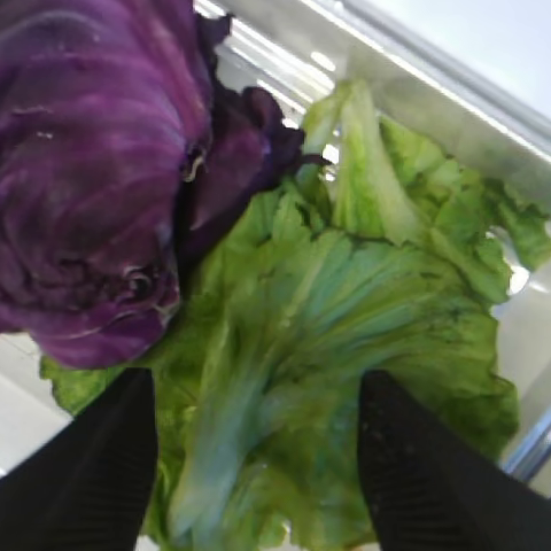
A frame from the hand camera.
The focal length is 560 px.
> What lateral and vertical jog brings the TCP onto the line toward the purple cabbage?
44 millimetres left and 48 millimetres up
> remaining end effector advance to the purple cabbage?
approx. 35 millimetres
